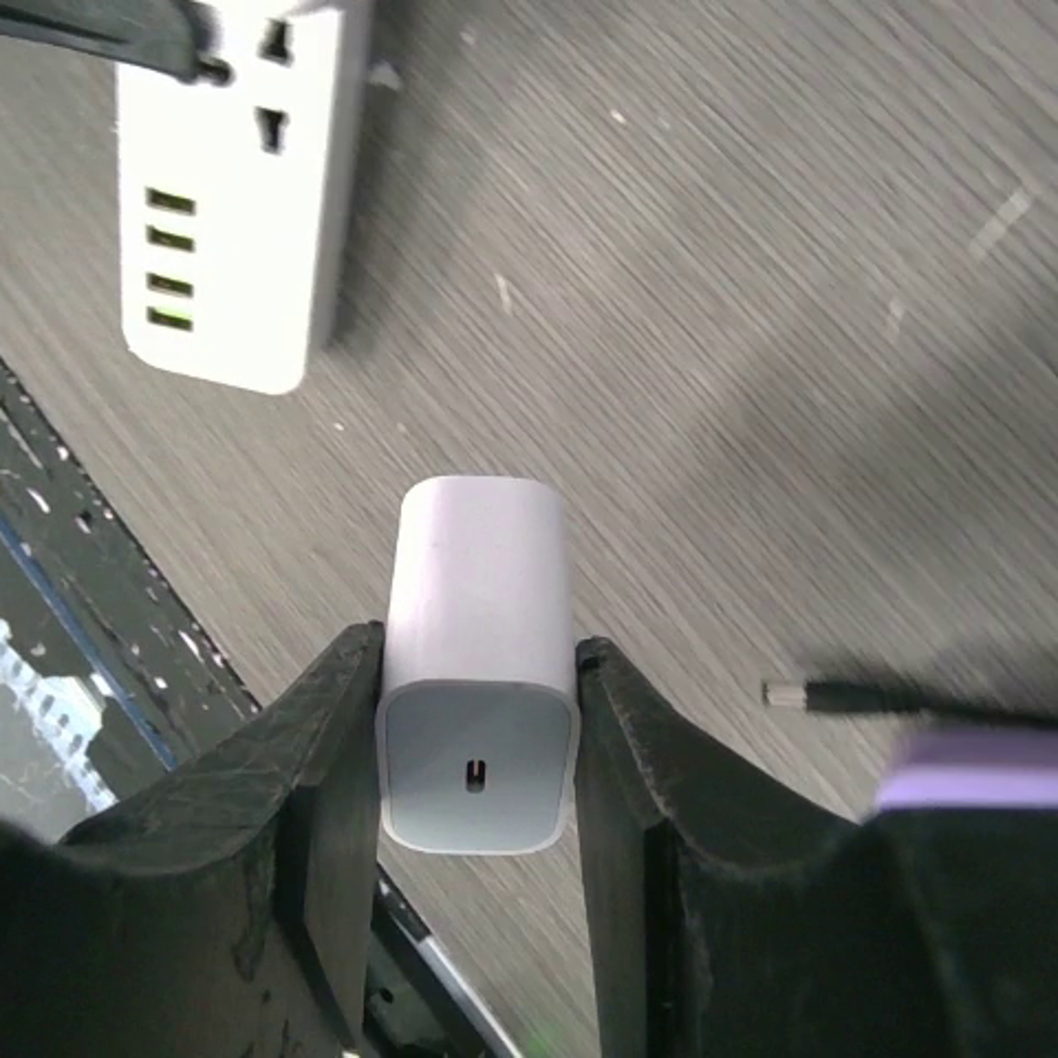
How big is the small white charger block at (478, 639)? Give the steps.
Actual size ≈ 5.8 cm
Endpoints: (478, 477), (478, 856)
Size in the image = 856 - 477 = 379 px
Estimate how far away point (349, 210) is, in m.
0.263
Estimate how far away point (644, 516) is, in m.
0.241
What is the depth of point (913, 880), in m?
0.032
